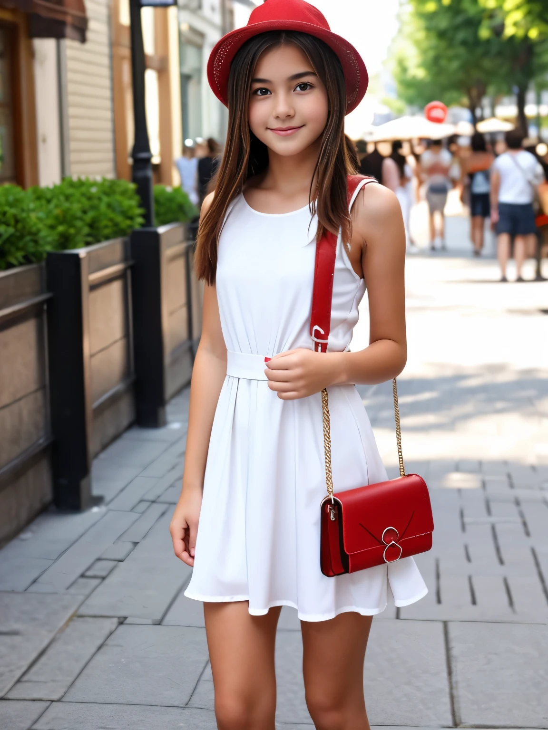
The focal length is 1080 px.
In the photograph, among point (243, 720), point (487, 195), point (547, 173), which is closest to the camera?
point (243, 720)

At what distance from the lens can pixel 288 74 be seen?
2.30 m

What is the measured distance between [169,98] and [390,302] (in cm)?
1976

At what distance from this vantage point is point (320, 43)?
2314mm

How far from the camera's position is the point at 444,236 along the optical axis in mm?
21391

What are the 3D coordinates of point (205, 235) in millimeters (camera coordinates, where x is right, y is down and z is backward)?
(-156, -298, -2479)

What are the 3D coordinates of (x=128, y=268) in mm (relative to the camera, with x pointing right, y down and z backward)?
(-949, -629, -7074)

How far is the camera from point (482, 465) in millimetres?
6344

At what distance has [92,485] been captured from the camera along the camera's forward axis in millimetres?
5977

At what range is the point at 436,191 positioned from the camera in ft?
62.3

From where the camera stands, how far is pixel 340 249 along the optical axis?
2307mm

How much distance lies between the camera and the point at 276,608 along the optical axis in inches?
93.3

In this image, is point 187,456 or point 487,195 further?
point 487,195

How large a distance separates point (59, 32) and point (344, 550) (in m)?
10.0

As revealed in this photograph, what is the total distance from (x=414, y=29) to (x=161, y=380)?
46331 millimetres

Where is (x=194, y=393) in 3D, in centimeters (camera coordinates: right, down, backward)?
(-18, 7, -252)

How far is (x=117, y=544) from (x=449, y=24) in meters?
34.4

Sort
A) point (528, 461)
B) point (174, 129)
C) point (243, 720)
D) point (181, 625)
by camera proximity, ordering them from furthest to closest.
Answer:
point (174, 129)
point (528, 461)
point (181, 625)
point (243, 720)

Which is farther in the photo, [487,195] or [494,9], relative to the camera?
[494,9]

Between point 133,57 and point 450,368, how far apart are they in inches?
145

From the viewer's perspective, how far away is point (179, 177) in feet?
69.5

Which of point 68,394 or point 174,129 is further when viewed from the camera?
point 174,129

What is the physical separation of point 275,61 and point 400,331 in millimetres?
644
